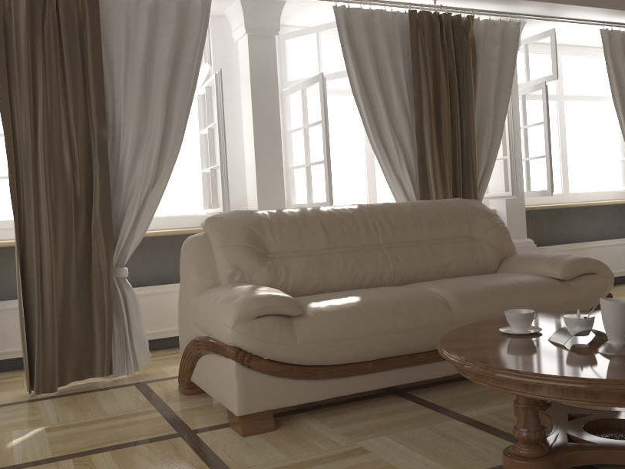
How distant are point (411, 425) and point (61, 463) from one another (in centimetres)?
133

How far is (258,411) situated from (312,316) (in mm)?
438

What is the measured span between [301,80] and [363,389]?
2.78m

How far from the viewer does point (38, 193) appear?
11.8 ft

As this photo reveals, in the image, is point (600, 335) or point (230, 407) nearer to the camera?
point (600, 335)

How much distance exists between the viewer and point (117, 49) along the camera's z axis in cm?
381

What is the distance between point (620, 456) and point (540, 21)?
424cm

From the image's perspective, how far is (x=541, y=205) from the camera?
6.11 meters

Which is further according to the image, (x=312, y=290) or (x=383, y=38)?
(x=383, y=38)

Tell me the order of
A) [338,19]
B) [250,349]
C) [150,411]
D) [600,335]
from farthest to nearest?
[338,19], [150,411], [250,349], [600,335]

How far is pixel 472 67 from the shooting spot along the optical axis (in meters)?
4.78

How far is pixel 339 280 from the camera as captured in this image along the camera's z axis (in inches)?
135

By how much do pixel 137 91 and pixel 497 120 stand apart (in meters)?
2.61

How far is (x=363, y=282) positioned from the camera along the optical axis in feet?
11.5

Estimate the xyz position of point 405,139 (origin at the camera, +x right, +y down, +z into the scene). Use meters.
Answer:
(0.63, -0.65, 4.63)

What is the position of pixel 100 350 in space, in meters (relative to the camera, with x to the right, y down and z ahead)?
(-1.16, 0.63, 3.77)

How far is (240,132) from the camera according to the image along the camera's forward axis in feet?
16.0

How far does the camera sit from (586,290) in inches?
136

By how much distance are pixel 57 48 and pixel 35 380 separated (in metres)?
1.75

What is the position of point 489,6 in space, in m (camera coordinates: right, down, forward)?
(1.30, -1.68, 4.95)

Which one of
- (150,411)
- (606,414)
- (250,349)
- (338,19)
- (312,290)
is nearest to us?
(606,414)

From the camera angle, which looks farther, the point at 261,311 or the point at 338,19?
the point at 338,19

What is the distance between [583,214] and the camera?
6306mm
